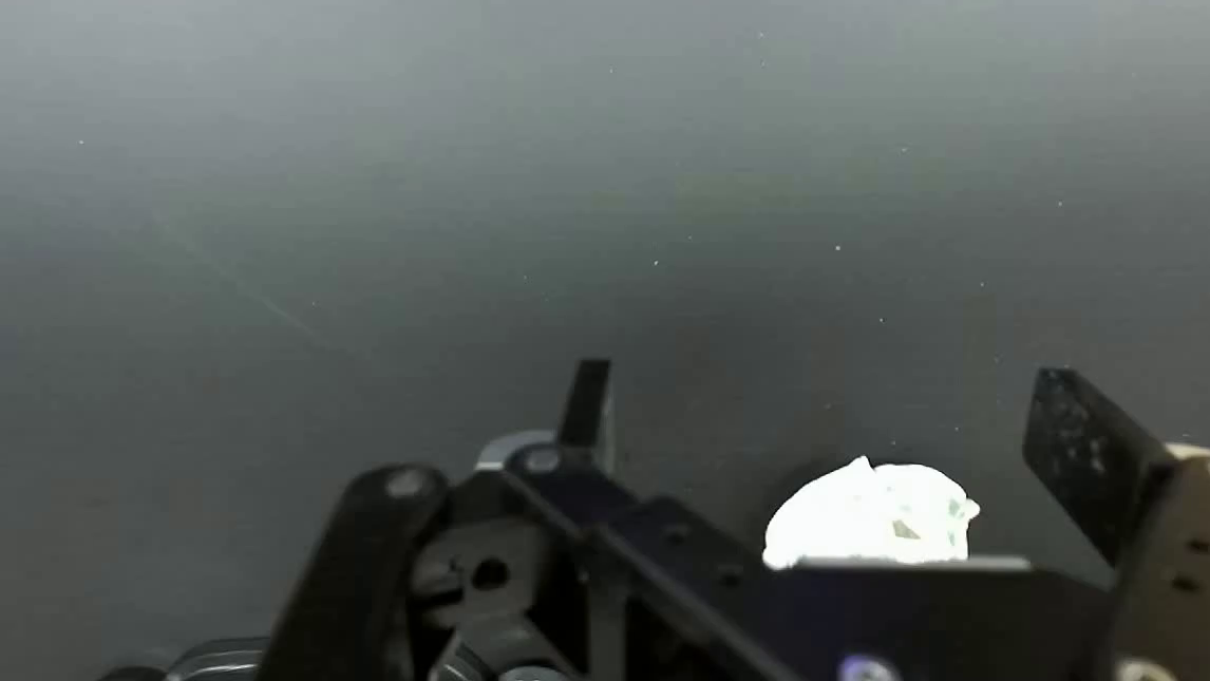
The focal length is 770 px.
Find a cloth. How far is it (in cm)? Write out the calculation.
Pixel: (872, 512)
Edge pixels: (774, 514), (979, 506)
Apparent size = √((979 - 774)² + (514 - 506)²) = 205 px
Actual size ≈ 13.2 cm
Depth = focal length · actual size / apparent size = 770 · 13.2 / 205 = 49.6 cm
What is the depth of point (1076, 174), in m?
0.496
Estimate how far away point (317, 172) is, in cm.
50.0
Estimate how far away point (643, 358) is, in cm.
54.0
